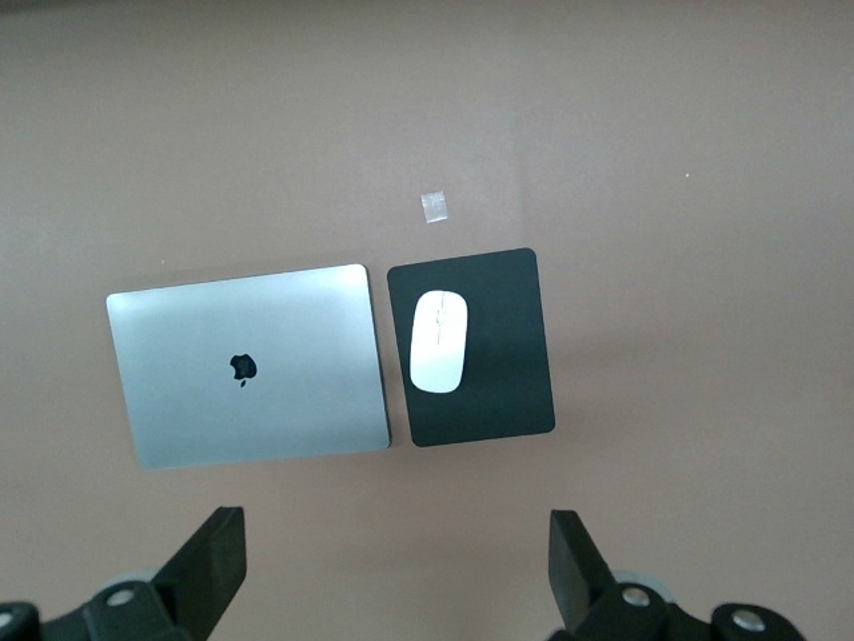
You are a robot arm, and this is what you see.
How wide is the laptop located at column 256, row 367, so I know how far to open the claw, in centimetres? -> 21.1 cm.
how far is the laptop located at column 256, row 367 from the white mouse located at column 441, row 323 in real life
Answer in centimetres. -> 21.6 cm.
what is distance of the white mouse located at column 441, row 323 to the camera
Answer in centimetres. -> 55.7 cm.
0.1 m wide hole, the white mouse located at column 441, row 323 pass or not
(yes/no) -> Yes.
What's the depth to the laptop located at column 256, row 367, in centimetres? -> 58.7 cm.
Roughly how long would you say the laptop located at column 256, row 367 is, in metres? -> 0.305 m.
